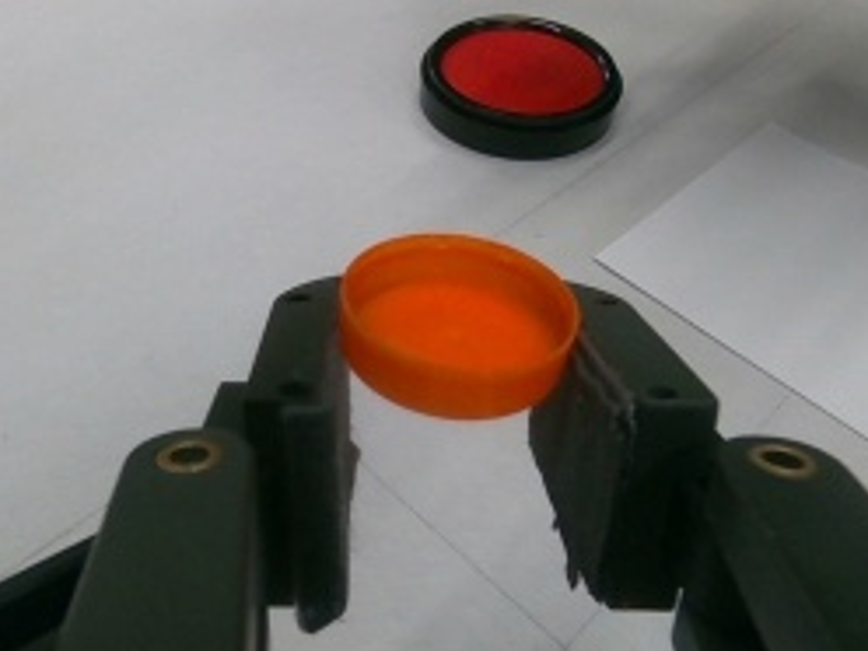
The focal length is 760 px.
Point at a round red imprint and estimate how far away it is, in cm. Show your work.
Location: (519, 71)
Edges: (442, 71), (600, 71)
Span in pixels = 600 − 442 = 158 px
Actual span ≈ 5.5 cm
Depth = focal length × actual span / span in pixels = 760 × 5.5 / 158 = 26.5 cm
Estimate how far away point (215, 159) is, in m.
0.241
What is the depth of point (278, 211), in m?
0.228
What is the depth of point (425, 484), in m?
0.174
